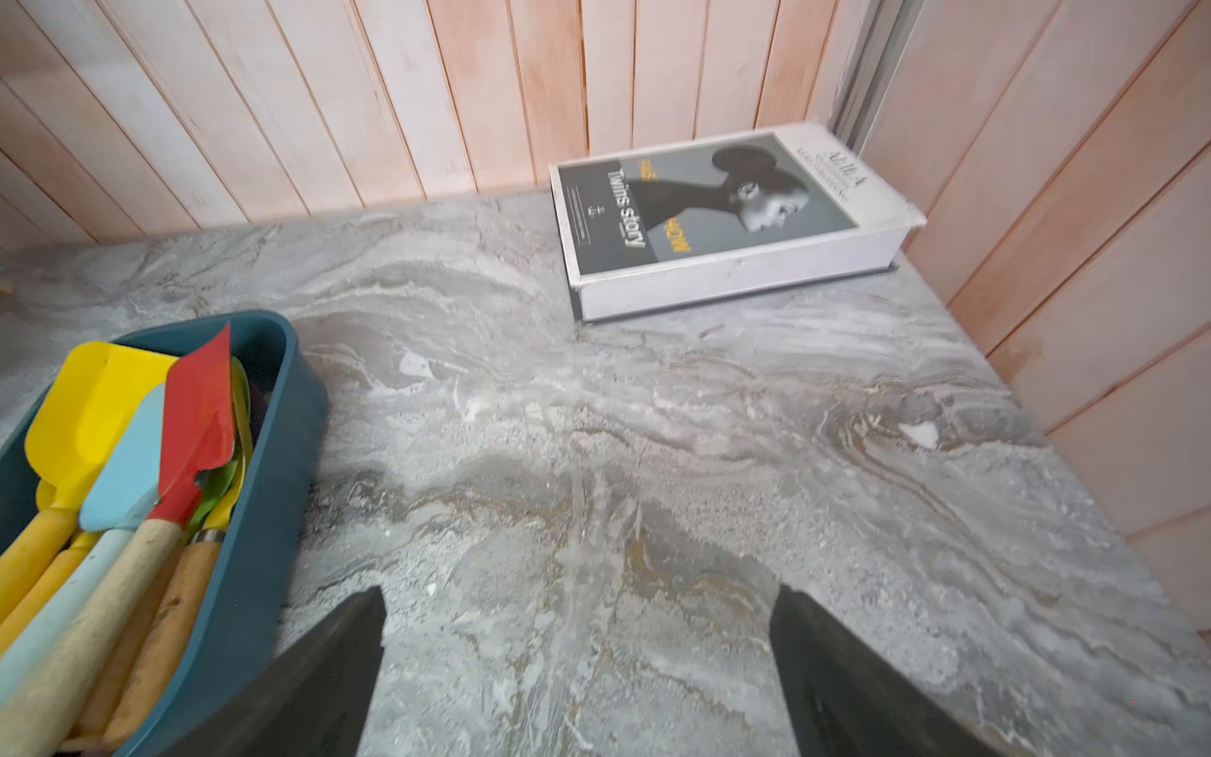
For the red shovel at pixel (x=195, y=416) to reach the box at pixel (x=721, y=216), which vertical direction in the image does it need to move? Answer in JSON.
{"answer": "up"}
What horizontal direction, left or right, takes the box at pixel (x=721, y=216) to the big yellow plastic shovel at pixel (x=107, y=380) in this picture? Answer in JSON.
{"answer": "left"}
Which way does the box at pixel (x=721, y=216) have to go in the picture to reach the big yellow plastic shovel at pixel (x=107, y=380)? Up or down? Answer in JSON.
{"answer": "down"}
